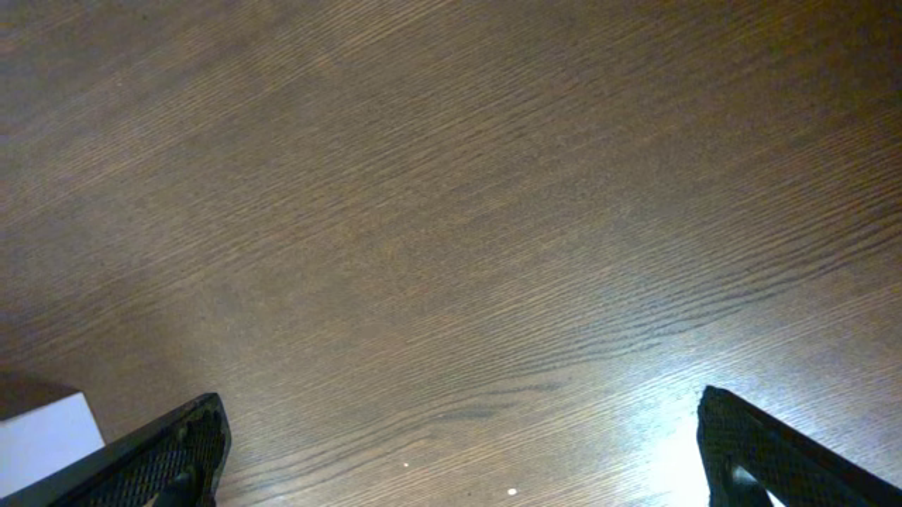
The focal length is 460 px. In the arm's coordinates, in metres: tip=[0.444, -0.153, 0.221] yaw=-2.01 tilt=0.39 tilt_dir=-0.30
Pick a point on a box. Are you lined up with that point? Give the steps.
Box: pixel (42, 426)
Where the gripper would land: (466, 288)
Offset right in the image ≈ -0.289 m
Offset up in the image ≈ -0.097 m
Image right, in the arm's axes = (cos(yaw), sin(yaw)) = (cos(-2.01), sin(-2.01)) = (-0.425, -0.905)
Image up, in the arm's axes = (-sin(yaw), cos(yaw)) = (0.905, -0.425)
Move = offset right * image right + offset up * image up = -0.289 * (-0.425, -0.905) + (-0.097) * (0.905, -0.425) = (0.035, 0.303) m
New position = tip + move = (0.444, -0.153) + (0.035, 0.303) = (0.479, 0.150) m
Length of the move = sqrt(0.035^2 + 0.303^2) = 0.305 m
Lined up (within 0.02 m)? 0.305 >= 0.02, so no
